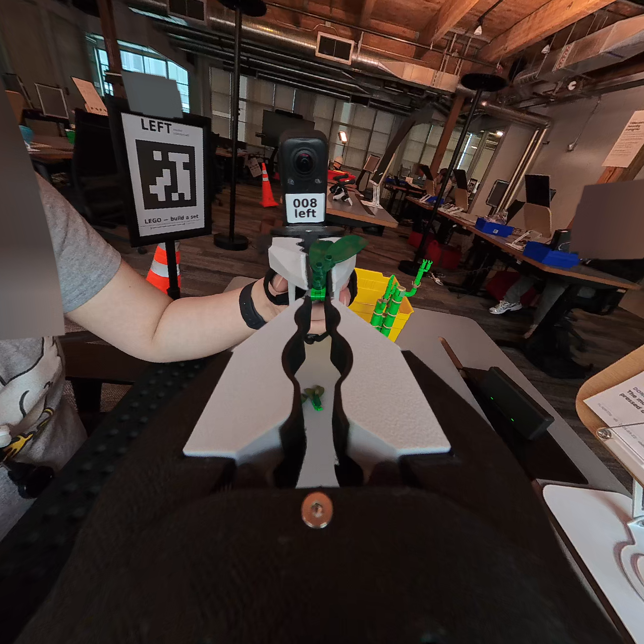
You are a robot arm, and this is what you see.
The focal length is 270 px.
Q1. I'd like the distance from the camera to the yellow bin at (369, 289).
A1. ~78.0 cm.

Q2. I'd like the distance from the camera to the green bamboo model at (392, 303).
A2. ~46.8 cm.

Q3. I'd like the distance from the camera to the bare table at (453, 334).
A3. ~75.8 cm.

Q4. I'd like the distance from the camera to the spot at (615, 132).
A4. ~443.4 cm.

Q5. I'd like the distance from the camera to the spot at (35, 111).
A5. ~348.7 cm.

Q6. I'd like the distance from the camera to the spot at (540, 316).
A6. ~230.2 cm.

